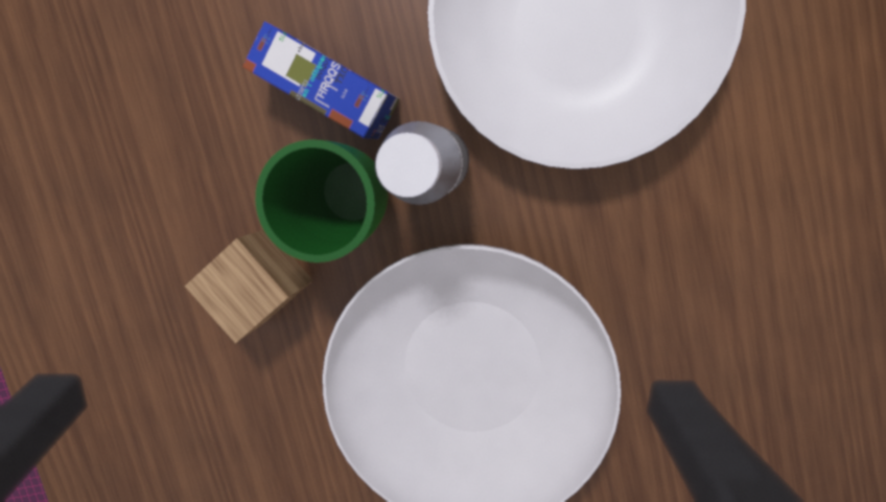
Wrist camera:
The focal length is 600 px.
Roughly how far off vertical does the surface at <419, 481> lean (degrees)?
41
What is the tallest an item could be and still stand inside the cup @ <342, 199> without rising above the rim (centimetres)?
8.2
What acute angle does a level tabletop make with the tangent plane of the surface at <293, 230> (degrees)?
88
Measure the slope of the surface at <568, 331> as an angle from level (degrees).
31
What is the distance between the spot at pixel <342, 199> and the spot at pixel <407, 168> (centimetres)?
13.8
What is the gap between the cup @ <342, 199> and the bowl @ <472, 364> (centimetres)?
2.2
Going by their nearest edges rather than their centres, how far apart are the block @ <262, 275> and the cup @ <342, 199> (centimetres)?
3.3
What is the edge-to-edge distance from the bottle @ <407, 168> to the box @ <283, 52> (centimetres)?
2.0
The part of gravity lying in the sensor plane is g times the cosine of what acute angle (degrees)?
79
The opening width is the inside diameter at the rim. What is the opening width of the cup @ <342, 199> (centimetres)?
5.9
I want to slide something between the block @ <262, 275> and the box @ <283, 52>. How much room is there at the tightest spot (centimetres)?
9.4
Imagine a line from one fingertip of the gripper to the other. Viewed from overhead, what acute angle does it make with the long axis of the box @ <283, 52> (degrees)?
29
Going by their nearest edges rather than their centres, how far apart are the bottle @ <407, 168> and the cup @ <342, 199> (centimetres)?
0.6
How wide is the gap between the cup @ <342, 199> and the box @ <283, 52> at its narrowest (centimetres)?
0.8
